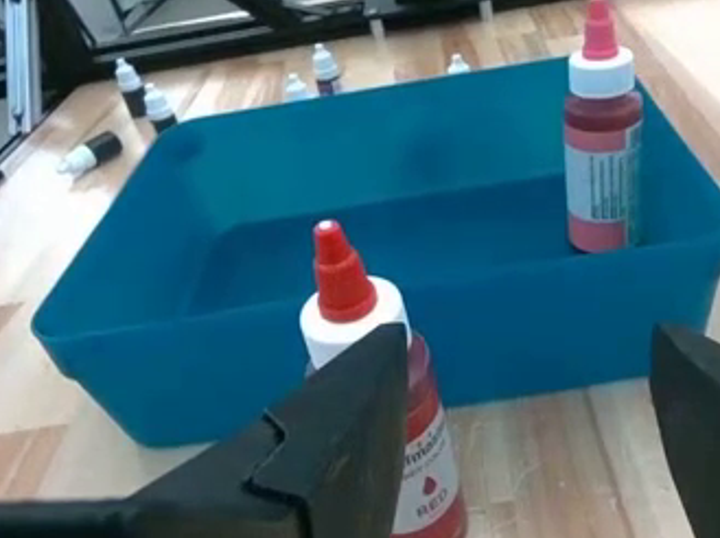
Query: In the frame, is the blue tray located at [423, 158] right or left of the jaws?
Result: Left.
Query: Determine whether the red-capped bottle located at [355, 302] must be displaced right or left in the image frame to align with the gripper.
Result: Right.
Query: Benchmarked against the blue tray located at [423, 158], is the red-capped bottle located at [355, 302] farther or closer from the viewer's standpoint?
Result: Closer.
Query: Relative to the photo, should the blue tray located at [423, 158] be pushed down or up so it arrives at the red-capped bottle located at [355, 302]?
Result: Down.
